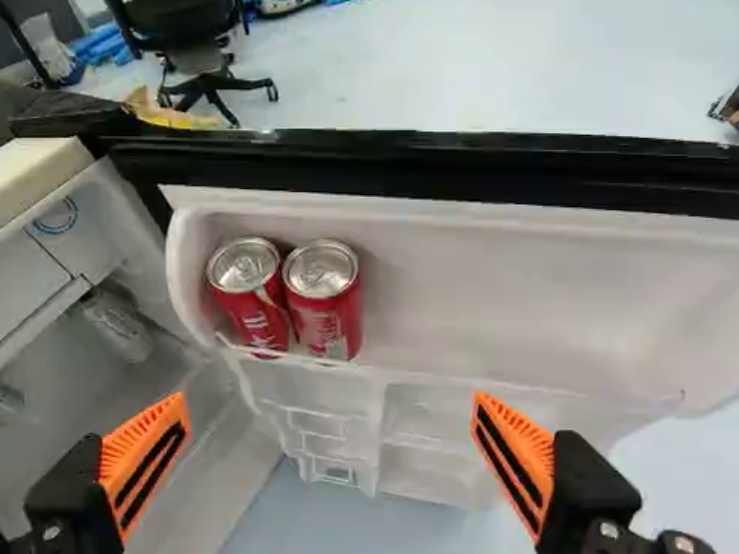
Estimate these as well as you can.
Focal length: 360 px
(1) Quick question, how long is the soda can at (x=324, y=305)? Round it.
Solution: Probably 4 inches.
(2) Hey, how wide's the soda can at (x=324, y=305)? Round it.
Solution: Maybe 2 inches.
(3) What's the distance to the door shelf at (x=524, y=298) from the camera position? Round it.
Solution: Close to 11 inches.
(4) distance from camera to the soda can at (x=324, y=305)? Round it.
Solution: Maybe 10 inches.
